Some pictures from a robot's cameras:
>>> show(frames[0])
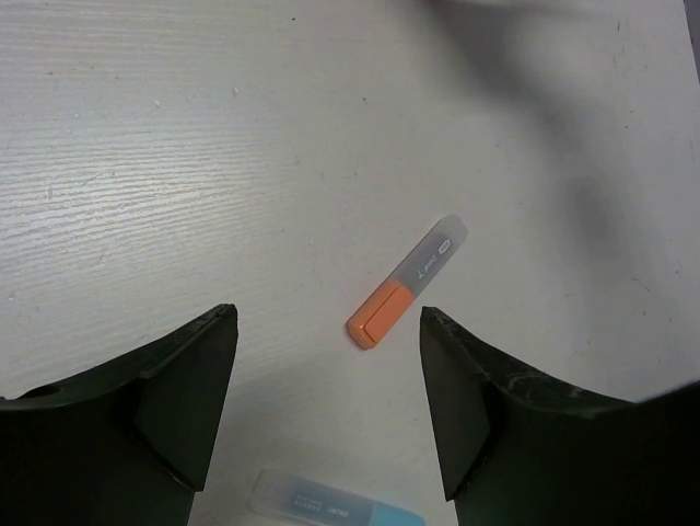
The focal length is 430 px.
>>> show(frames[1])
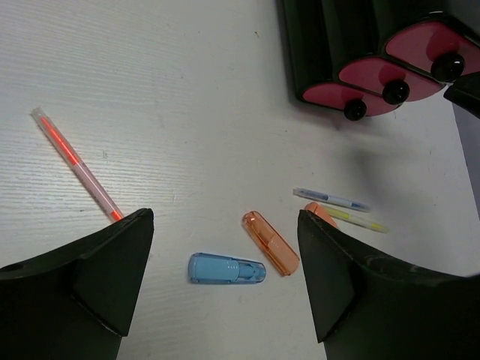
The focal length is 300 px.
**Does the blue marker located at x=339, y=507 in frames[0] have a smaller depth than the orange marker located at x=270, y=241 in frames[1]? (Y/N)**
Y.

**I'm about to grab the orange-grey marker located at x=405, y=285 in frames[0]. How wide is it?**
2.5 centimetres.

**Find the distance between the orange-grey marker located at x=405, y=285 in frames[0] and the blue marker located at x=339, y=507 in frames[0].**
14.1 centimetres.

